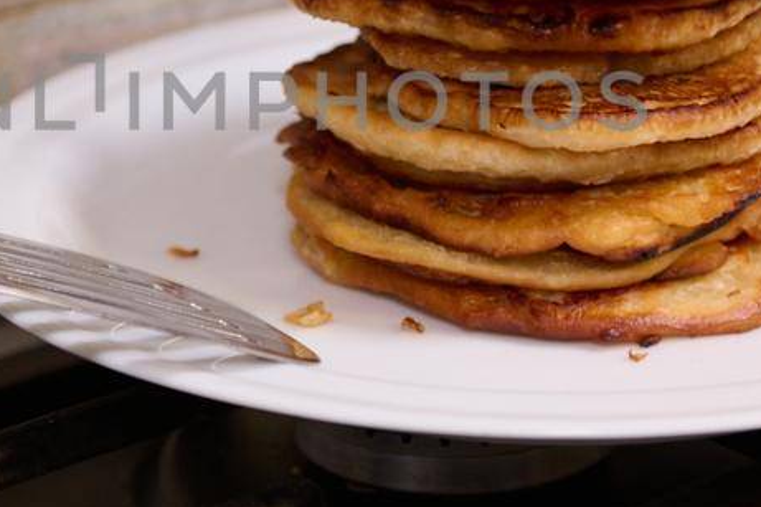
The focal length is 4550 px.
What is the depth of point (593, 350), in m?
0.91
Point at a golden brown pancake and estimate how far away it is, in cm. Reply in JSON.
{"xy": [605, 316], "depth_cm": 90.9}
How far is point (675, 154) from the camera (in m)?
0.92
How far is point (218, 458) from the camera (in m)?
0.95
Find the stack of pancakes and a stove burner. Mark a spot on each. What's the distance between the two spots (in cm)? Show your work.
Stack of pancakes: at (562, 61), depth ~ 91.4 cm
Stove burner: at (439, 461), depth ~ 90.8 cm
Offset in the image plane ~ 8.3 cm
Depth offset = 91.4 - 90.8 = 0.6 cm
Distance = sqrt(offset in the image plane**2 + depth offset**2) = sqrt(8.3**2 + 0.6**2) = 8.3 cm
